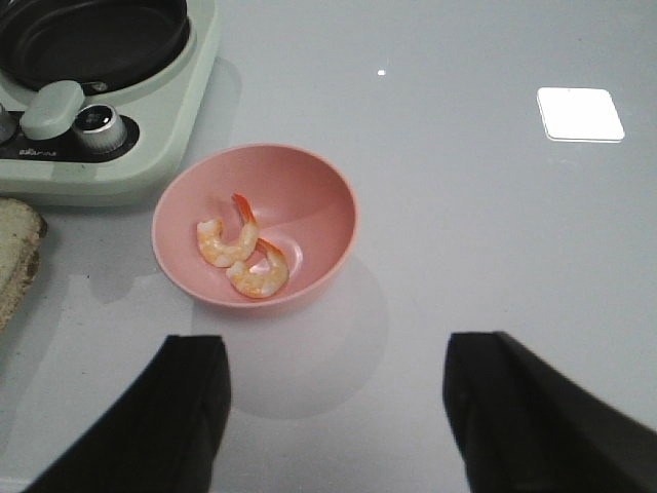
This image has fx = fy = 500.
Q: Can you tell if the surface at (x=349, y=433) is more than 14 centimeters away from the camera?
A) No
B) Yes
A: B
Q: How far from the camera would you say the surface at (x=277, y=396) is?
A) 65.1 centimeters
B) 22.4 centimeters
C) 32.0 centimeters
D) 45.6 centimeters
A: C
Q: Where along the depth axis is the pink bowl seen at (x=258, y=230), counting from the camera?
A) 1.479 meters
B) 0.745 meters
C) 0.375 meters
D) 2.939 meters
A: C
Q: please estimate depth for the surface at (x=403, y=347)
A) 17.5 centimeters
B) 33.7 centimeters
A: B
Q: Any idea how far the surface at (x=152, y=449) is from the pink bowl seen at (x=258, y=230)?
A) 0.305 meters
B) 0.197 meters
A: A
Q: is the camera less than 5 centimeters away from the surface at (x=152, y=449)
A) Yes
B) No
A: B
